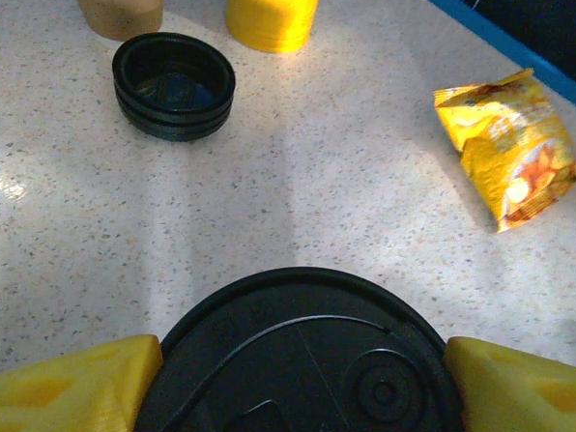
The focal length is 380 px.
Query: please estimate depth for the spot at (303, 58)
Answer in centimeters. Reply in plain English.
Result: I'd estimate 38.7 centimeters.
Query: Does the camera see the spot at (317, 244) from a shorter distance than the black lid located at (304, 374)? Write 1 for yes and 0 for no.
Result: 0
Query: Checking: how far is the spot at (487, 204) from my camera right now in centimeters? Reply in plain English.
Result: 31.9 centimeters or so.
